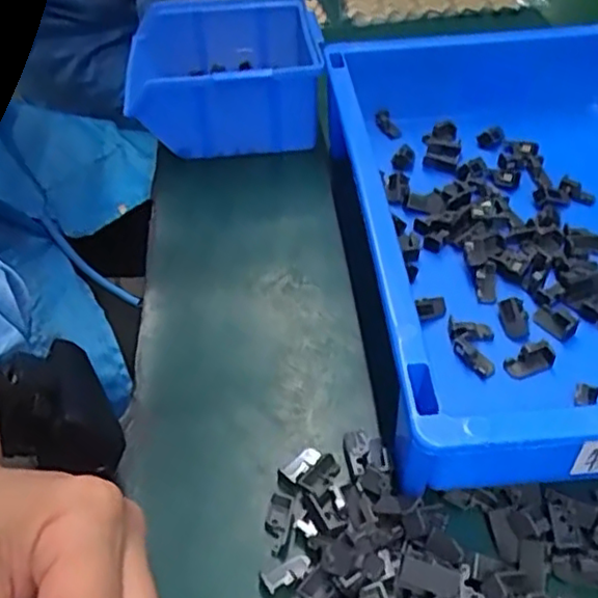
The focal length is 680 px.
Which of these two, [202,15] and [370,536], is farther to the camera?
[202,15]

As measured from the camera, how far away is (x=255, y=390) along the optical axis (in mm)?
335

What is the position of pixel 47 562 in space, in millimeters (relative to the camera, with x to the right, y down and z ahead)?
(-67, 70, 181)

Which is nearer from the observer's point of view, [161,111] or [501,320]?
[501,320]

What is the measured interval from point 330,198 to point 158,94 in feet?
0.427

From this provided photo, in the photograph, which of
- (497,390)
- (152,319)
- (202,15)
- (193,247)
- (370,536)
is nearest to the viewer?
(370,536)

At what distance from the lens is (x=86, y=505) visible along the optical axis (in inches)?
7.36

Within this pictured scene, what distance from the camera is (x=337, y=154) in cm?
46.4

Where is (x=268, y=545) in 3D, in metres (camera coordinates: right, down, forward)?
(-0.013, 0.102, 0.282)

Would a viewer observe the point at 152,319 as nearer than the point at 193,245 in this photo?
Yes

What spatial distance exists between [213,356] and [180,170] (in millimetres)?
163

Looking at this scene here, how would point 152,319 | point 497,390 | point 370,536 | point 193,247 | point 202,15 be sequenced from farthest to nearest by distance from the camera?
point 202,15 > point 193,247 > point 152,319 > point 497,390 > point 370,536

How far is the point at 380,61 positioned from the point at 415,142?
0.190ft

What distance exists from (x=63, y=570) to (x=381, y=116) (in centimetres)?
36.4

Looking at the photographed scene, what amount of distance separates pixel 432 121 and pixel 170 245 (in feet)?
0.649

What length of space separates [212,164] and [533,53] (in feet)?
0.756

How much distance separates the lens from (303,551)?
10.97 inches

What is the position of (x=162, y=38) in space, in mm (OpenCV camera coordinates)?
(-103, -197, 510)

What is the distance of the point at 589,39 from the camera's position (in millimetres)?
433

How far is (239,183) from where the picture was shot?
0.455 meters

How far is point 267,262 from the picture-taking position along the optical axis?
1.338 feet

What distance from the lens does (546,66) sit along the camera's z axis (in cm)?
46.2

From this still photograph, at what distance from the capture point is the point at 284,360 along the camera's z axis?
35.2 cm
